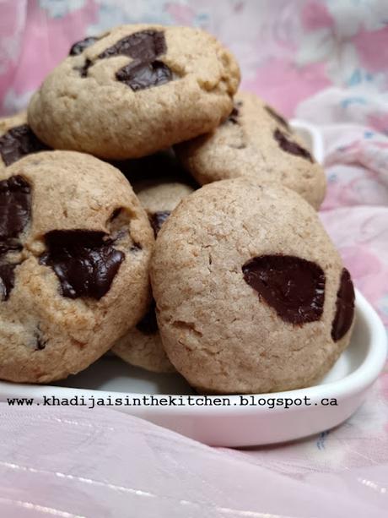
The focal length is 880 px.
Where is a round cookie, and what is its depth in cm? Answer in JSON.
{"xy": [249, 290], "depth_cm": 24.7}
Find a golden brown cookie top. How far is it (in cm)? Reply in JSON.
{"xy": [135, 92], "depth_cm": 27.8}
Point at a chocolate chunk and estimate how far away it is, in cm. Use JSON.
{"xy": [82, 261], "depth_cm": 25.0}
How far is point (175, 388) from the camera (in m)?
0.267
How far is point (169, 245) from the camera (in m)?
0.251
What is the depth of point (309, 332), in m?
0.253
